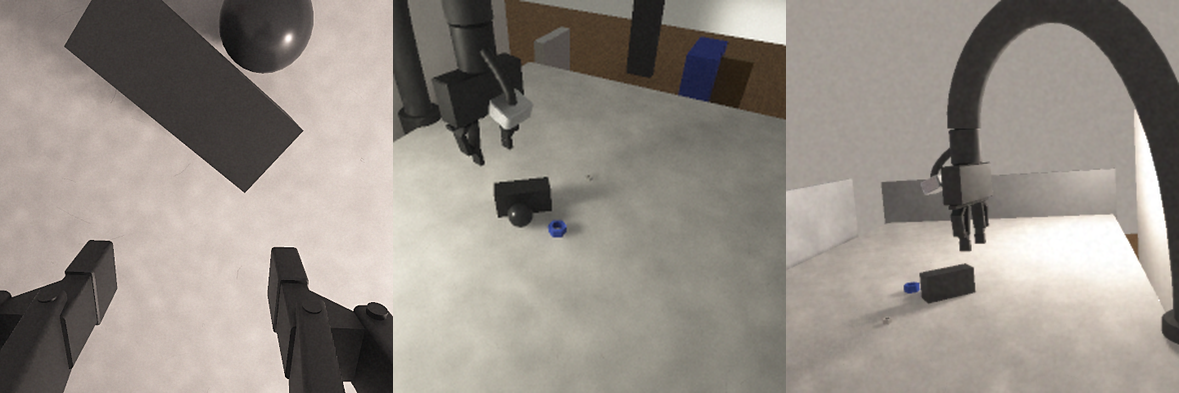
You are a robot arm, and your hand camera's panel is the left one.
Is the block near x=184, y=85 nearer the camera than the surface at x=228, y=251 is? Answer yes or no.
yes
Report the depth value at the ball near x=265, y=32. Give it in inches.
The ball near x=265, y=32 is at a depth of 5.1 in.
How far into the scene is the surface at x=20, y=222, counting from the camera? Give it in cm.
Along the camera's viewing axis, the surface at x=20, y=222 is 22.0 cm out.
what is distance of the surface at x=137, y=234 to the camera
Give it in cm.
The surface at x=137, y=234 lies at roughly 21.5 cm from the camera.
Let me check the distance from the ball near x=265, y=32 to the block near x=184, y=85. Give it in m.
From the ball near x=265, y=32 to the block near x=184, y=85 it is 0.037 m.
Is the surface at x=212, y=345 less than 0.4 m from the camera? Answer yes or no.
yes
